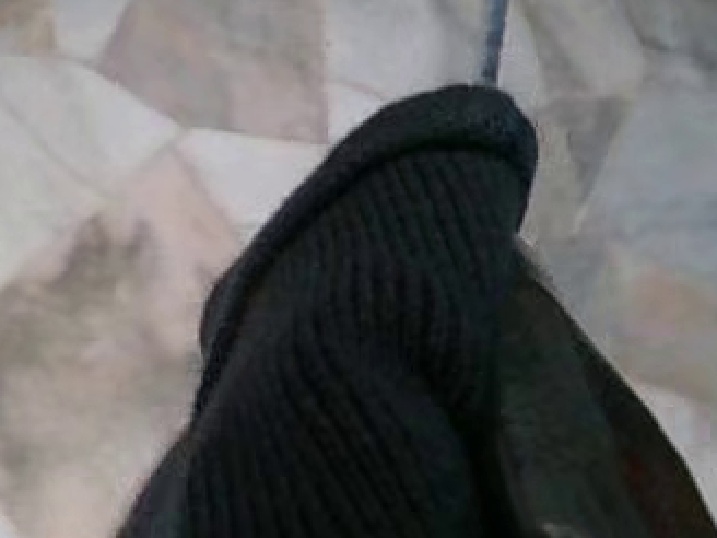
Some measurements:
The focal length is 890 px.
* **est. distance the point at (224, 151) to the black knit garment at (366, 431):** 89.2 cm
* **the point at (123, 138)–the point at (468, 158) distance:** 89.6 cm
* **depth at the black knit garment at (366, 431):** 5.7 cm
* **the point at (267, 114)-the point at (514, 145) closer to camera:** The point at (514, 145)
* **sensor-to-point at (123, 138) distance:** 92.1 cm
